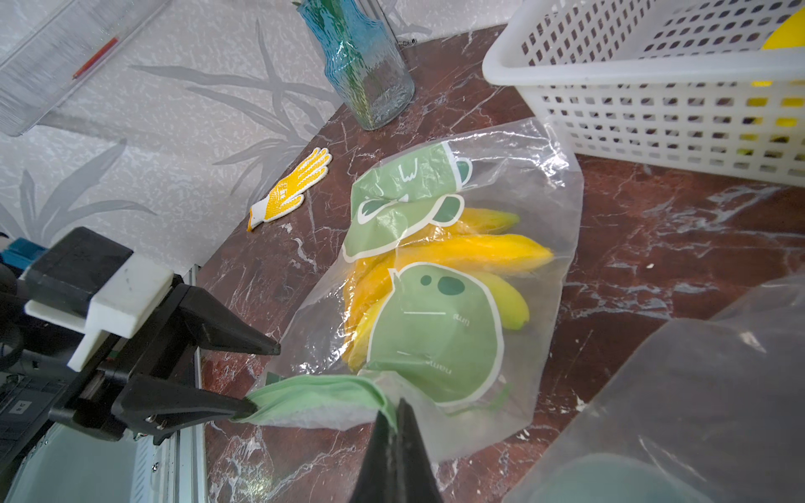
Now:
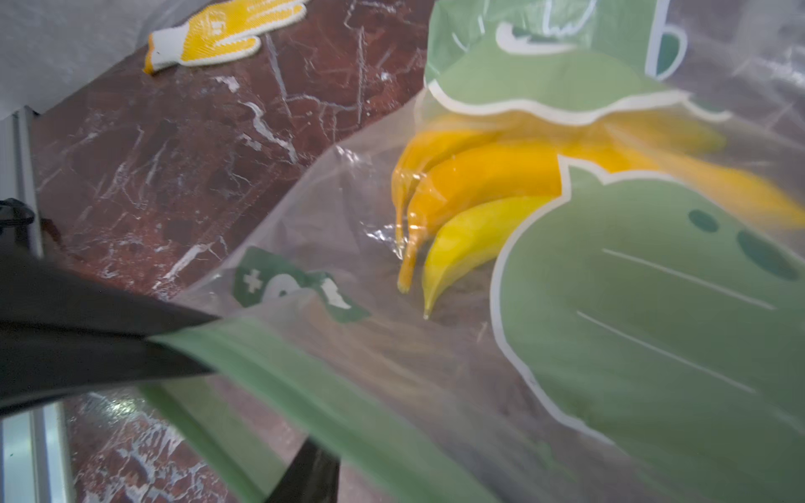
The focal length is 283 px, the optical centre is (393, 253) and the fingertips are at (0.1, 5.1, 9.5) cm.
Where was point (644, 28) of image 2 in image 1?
[446, 164]
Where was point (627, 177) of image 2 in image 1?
[403, 270]
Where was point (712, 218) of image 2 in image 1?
[430, 277]
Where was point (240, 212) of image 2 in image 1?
[287, 309]
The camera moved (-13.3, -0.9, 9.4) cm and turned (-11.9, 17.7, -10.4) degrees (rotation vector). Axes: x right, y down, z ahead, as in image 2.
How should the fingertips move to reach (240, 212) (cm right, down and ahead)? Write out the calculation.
In image 1: (287, 309)
Lens distortion: small
With the camera's turn undone = (287, 309) rotated by (11.9, -17.7, 10.4) degrees = (168, 222)
Disparity in x = 168 - 240 = -72 px
Pixels from centre = 168 - 393 = -225 px
Depth = (focal length * move right - pixels from centre * move ahead) / disparity = (283 * (-13.3) - (-225) * 9.4) / (-72) = (-3763.9 - (-2115)) / (-72) = -1648.9 / (-72) = 22.9 cm
Right of the camera: about -12.4 cm
Down from the camera: about -3.1 cm
From the fingertips = (right, down, depth) - fingertips = (-12.4, -3.1, 22.9) - (0.1, 5.1, 9.5) = (-12.5, -8.2, 13.4) cm
Would closing now pinch that exact spot? no
